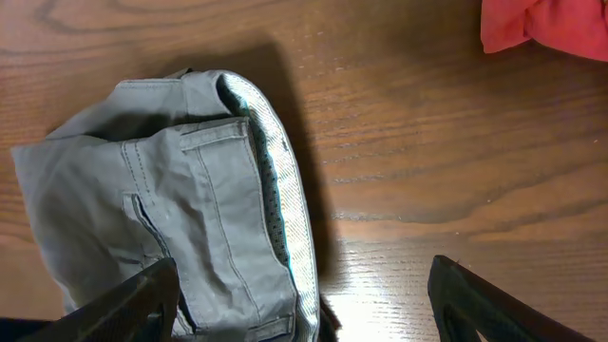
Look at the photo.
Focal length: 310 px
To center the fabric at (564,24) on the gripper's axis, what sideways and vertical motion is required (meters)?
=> It's 0.152 m right and 0.074 m up in the gripper's frame.
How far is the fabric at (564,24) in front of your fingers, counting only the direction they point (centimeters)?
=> Still 12.5 cm.
